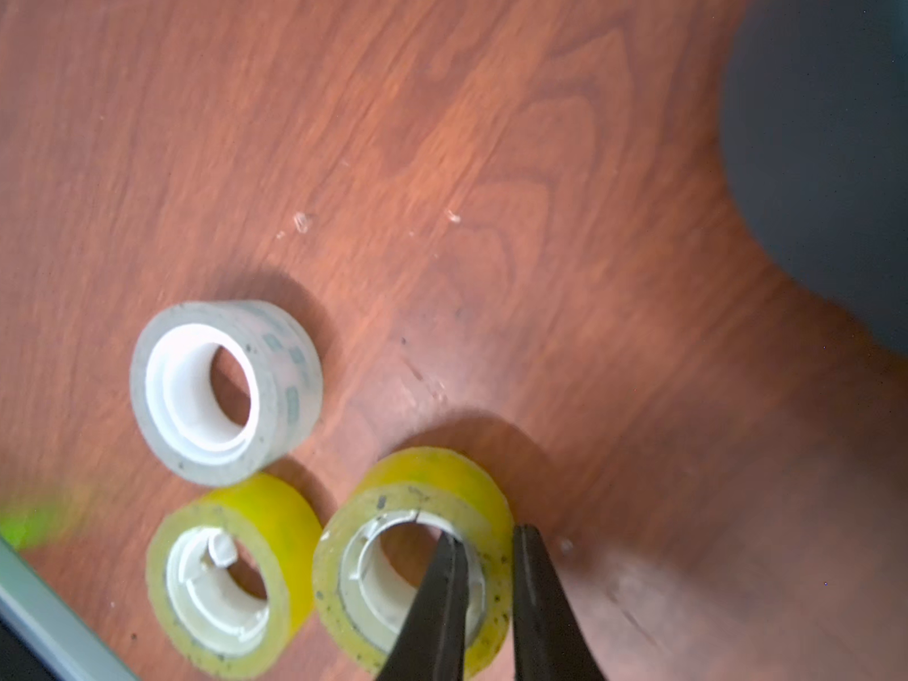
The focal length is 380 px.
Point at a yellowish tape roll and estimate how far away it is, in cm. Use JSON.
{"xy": [231, 630], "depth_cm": 11.0}
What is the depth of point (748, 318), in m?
0.089
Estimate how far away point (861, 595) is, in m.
0.090
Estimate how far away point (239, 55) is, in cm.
10.8
